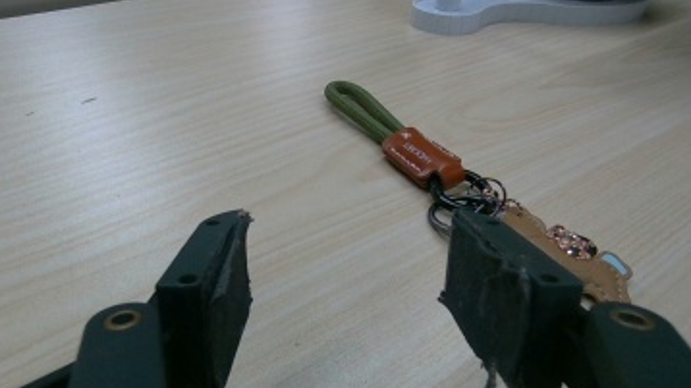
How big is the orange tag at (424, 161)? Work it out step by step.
Real size ≈ 4.0 cm
Edge pixels: (388, 138), (456, 183)
Size in the image = √((456 − 388)² + (183 − 138)²) = 82 px
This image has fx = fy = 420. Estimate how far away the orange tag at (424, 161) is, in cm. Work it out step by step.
Distance from the camera = focal length × real size / size in the image = 420 × 4.0 / 82 = 20.5 cm
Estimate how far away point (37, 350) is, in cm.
13.2
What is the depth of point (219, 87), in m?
0.27
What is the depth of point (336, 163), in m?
0.21
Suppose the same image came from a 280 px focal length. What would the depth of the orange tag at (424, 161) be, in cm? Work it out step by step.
Distance from the camera = focal length × real size / size in the image = 280 × 4.0 / 82 = 13.7 cm
